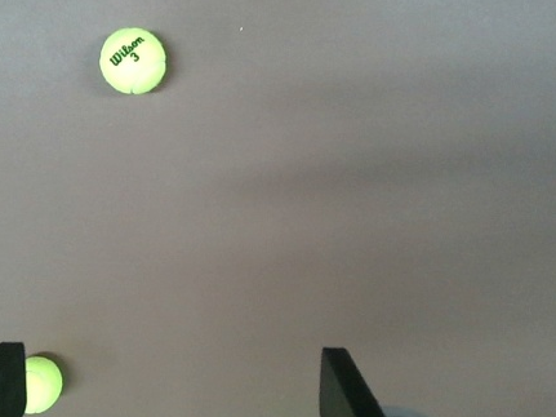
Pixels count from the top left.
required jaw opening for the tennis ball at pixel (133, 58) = 0.067 m
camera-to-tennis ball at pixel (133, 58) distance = 0.502 m
